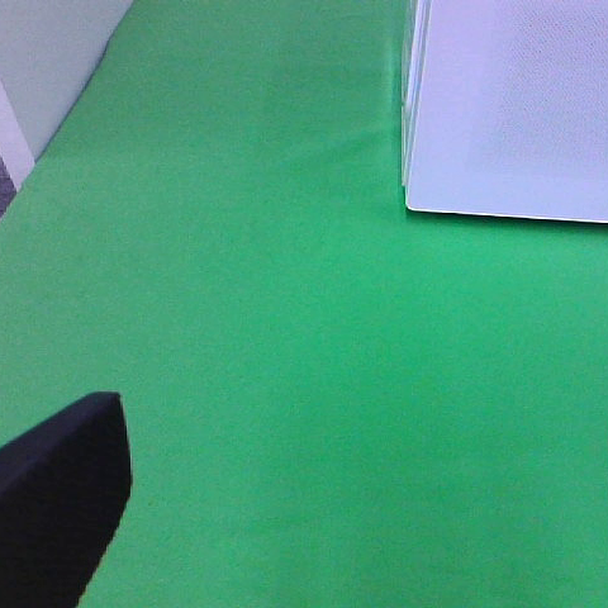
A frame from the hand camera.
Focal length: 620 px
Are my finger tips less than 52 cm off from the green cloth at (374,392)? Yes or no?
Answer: Yes.
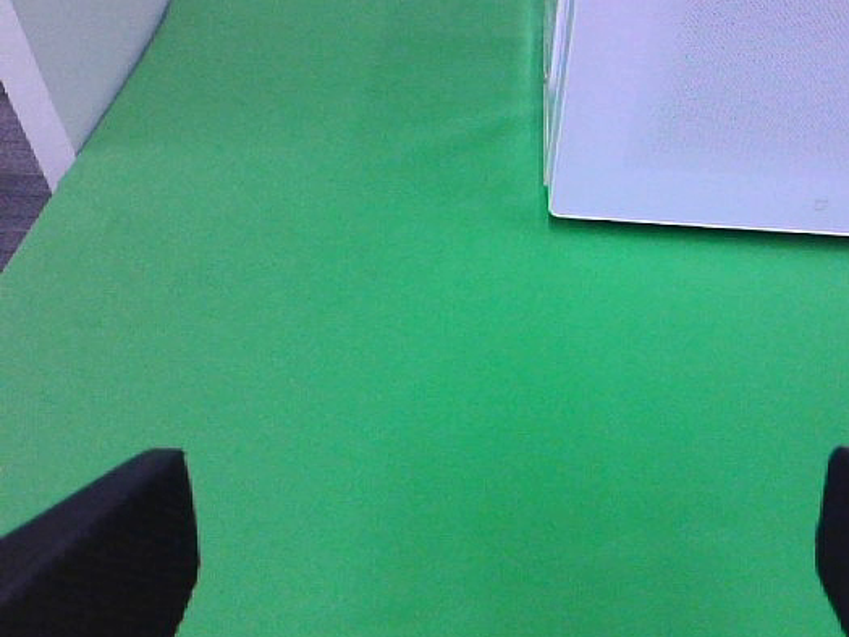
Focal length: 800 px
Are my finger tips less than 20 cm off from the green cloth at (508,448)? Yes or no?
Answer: No.
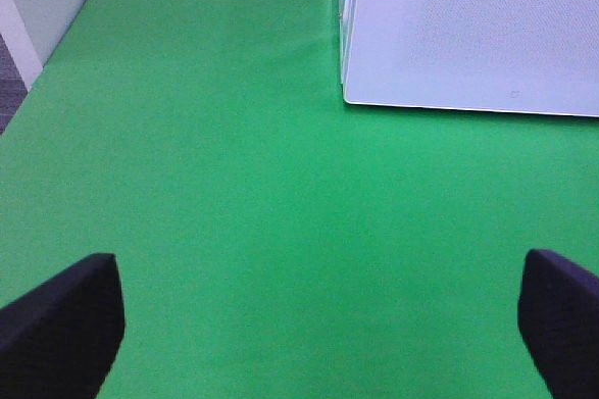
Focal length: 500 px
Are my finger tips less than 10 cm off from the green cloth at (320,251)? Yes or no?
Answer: No.
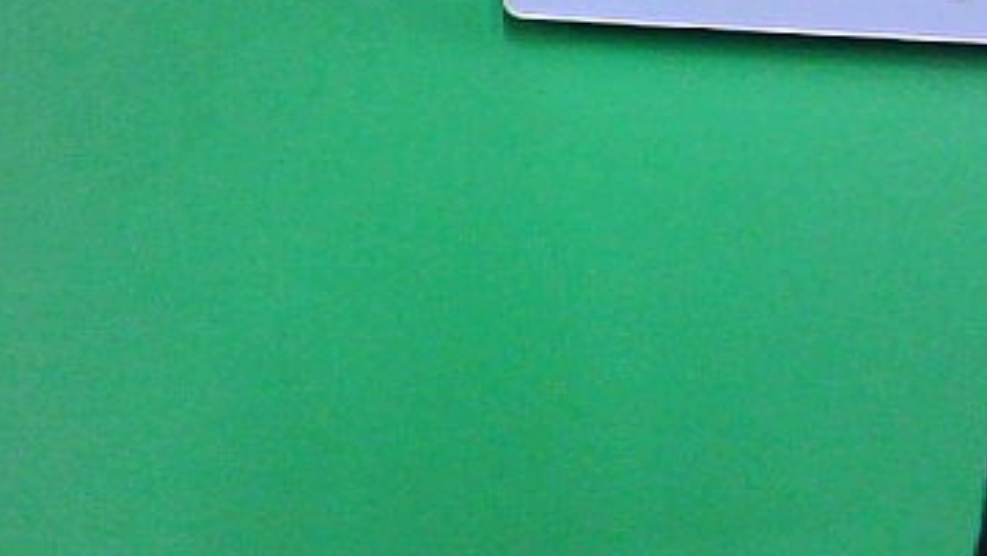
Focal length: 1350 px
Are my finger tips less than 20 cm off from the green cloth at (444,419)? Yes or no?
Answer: No.
